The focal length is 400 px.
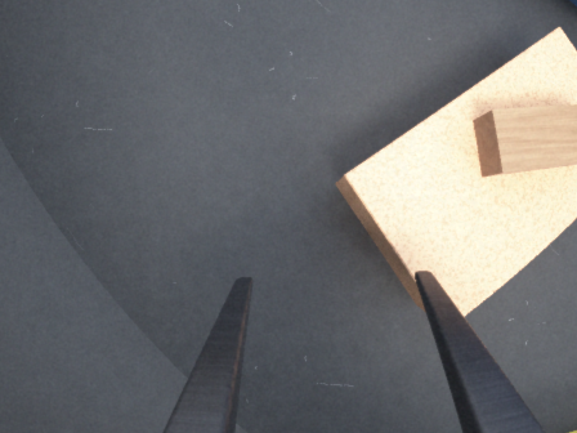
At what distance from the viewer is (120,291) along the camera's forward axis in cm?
25.4

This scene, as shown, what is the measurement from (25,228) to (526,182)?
0.964 feet

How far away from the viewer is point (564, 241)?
0.240 m

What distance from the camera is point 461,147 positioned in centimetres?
18.4

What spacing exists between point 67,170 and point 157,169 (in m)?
0.072

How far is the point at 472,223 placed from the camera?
184mm

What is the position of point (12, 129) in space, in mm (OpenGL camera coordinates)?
(-218, 62, -257)

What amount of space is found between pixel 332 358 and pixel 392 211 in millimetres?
115

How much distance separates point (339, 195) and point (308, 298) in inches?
2.66

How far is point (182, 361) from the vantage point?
25.2 cm

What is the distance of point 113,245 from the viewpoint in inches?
9.98

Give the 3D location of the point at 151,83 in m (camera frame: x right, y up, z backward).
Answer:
(-0.095, 0.089, -0.251)

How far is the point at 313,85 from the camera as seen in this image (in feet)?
0.809

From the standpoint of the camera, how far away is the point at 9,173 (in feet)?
0.787
